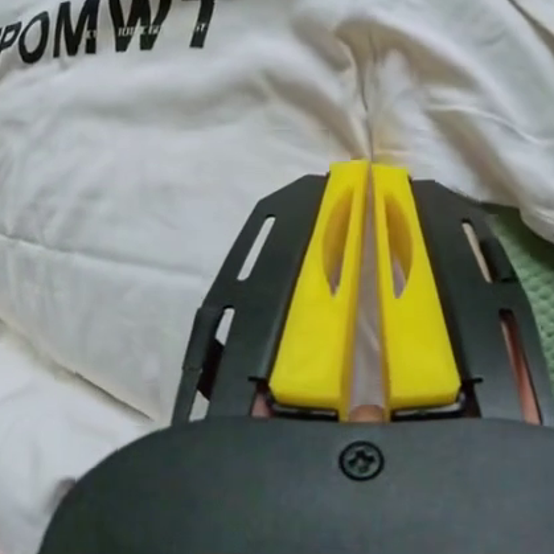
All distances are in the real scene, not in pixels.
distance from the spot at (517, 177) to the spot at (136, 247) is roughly 17.6 cm
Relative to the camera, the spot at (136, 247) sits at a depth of 18.0 cm.
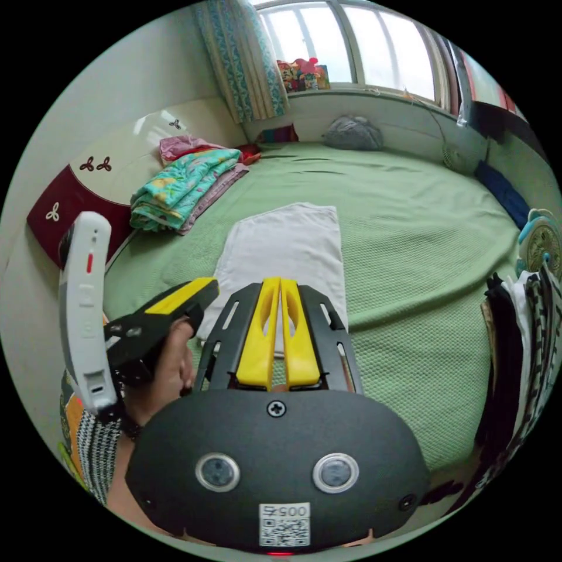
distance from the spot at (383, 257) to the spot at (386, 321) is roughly 12.9 cm
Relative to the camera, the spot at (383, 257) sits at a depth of 27.2 cm.
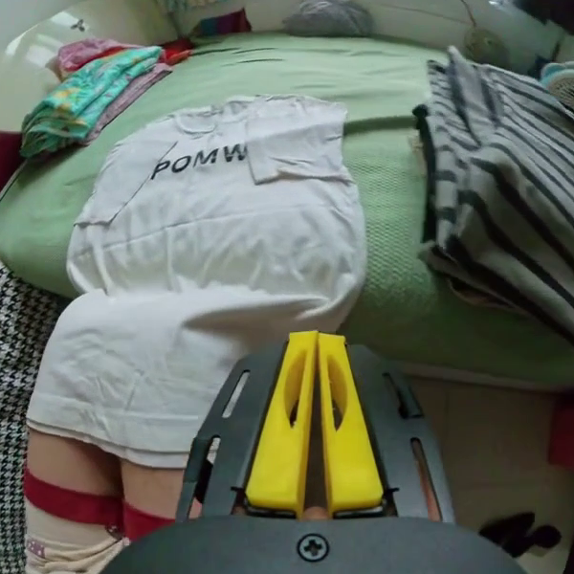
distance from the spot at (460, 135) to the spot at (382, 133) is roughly 25.8 cm
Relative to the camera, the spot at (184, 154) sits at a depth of 42.8 cm.
